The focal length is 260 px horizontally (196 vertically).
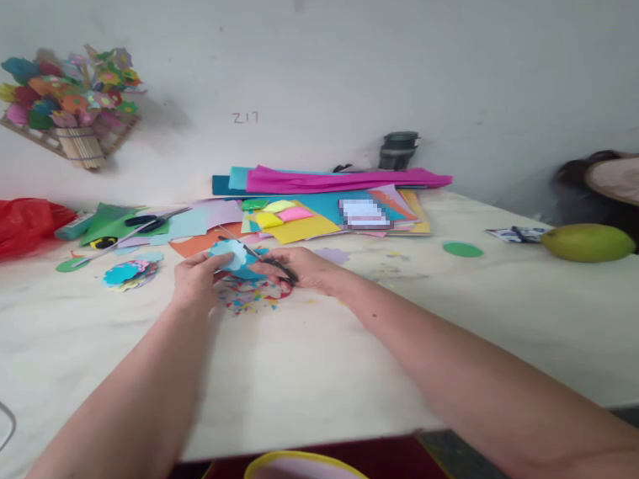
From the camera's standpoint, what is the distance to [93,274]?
0.359 m

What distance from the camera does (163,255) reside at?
0.436 metres

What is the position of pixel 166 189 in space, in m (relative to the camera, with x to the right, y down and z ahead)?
(-0.426, -0.193, 0.669)

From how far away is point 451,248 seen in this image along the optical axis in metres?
0.528

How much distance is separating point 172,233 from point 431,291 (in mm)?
474

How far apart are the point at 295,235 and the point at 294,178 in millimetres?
293

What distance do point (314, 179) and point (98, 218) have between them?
1.934 ft

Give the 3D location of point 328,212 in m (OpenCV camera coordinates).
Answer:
(0.014, -0.076, 0.606)

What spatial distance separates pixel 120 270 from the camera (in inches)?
14.27

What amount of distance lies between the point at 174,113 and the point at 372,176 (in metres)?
0.547

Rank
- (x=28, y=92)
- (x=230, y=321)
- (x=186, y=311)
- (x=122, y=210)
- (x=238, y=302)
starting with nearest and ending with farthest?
(x=186, y=311) → (x=230, y=321) → (x=238, y=302) → (x=28, y=92) → (x=122, y=210)

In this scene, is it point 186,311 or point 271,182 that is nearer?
point 186,311

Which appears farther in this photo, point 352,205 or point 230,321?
point 352,205

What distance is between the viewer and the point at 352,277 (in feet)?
1.021

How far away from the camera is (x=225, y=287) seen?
0.372 meters

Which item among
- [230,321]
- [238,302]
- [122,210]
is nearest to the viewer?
[230,321]

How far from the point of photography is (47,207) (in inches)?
17.30

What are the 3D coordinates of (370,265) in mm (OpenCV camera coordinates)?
(74, 54, 461)

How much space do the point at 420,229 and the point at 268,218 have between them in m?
0.280

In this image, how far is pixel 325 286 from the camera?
0.319 metres

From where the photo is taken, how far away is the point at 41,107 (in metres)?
0.394

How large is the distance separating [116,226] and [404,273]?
1.951 ft

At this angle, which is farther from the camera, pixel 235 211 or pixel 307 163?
pixel 307 163
